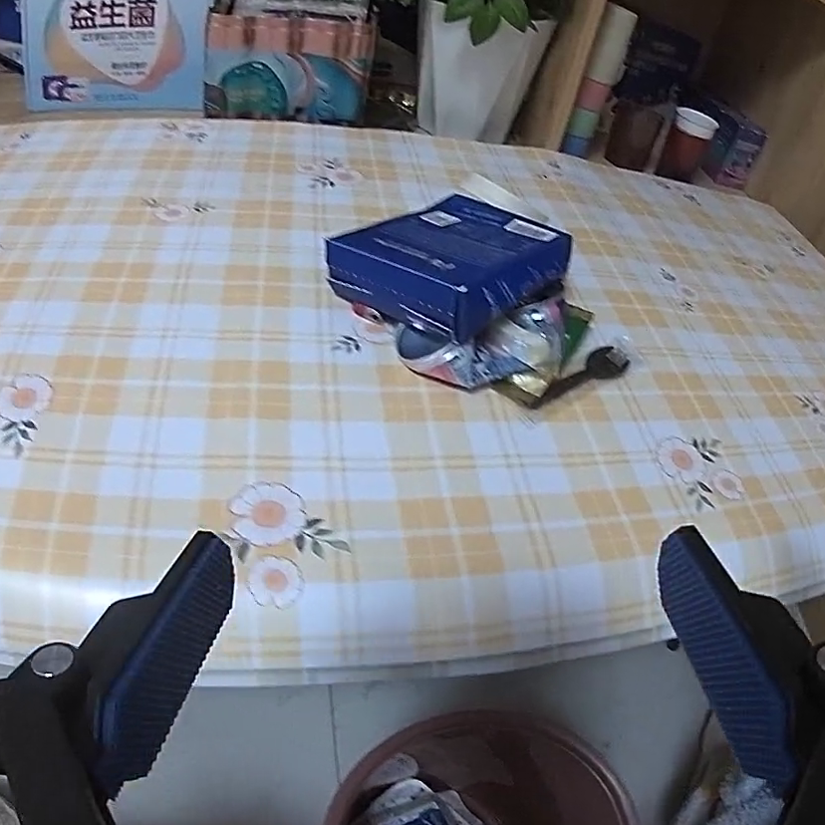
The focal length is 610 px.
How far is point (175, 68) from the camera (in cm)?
66.8
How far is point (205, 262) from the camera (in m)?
0.436
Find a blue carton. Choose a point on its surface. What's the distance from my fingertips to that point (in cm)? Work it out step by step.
Where the fingertips would meet: at (440, 527), depth ≈ 13.1 cm
Blue carton: at (442, 269), depth ≈ 37.6 cm
Forward = object depth - fingertip depth = 37.6 - 13.1 = 24.5 cm
Right of the fingertips ≈ 0.1 cm
Down from the fingertips ≈ -9.5 cm
Distance = sqrt(forward^2 + right^2 + down^2) = sqrt(24.5^2 + 0.1^2 + (-9.5)^2) = 26.3 cm
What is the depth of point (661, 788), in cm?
63.8
